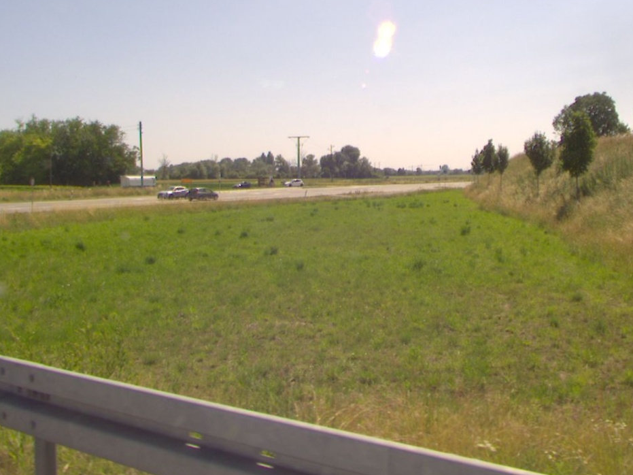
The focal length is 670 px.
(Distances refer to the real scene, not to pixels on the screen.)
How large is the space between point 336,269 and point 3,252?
17.0 metres

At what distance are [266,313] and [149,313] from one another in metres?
3.09

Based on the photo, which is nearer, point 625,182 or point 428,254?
point 428,254

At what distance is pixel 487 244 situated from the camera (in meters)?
31.5

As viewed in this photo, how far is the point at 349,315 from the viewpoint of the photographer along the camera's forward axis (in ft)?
56.4

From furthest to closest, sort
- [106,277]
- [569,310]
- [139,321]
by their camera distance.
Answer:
[106,277] > [569,310] > [139,321]

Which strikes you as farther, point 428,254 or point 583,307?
point 428,254

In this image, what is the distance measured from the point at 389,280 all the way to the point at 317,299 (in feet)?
12.6

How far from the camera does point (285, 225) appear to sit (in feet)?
146

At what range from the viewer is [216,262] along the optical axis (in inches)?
1070

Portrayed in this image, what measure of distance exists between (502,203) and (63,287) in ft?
129

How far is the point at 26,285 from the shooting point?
22.3 meters

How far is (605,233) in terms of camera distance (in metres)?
28.0

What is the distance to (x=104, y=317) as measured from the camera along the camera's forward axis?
17.2 metres

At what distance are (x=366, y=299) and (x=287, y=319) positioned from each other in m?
3.16

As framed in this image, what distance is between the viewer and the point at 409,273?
23.7m

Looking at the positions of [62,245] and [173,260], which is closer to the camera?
[173,260]

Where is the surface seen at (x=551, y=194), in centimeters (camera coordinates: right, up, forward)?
(1681, 297, 4718)

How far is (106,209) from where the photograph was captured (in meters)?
53.5

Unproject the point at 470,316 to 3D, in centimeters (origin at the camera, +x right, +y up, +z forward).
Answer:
(393, -191, 1711)

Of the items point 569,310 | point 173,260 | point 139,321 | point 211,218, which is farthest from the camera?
point 211,218

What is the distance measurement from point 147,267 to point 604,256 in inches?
677

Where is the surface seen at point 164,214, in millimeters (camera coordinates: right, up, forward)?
(-13060, 1941, 57848)
